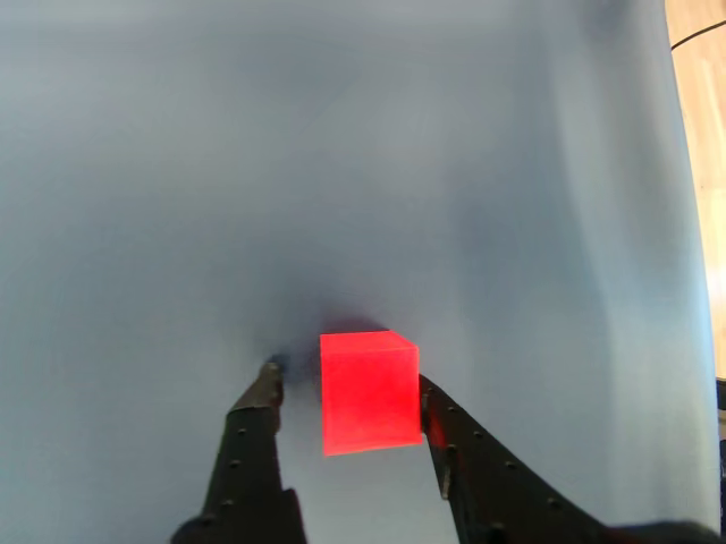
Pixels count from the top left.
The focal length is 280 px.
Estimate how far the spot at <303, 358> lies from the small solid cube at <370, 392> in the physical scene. approx 4.7 centimetres
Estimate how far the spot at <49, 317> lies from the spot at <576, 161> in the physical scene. approx 27.8 centimetres
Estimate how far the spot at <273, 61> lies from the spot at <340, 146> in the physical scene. approx 5.1 centimetres
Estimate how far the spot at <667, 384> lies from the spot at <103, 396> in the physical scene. approx 30.9 centimetres
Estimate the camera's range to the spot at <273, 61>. I'd estimate 13.6 centimetres.
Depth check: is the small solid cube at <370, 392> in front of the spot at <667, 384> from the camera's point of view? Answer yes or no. yes
